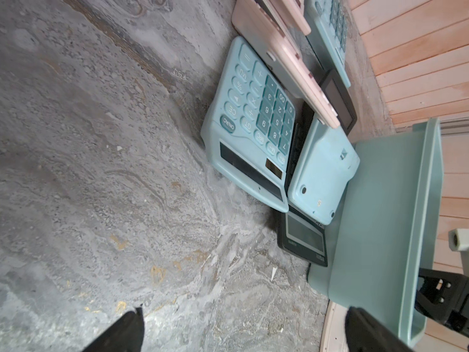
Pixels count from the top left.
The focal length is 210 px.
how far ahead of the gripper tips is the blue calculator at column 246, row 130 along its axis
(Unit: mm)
approximately 153 mm
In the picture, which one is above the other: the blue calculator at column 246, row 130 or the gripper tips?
the blue calculator at column 246, row 130
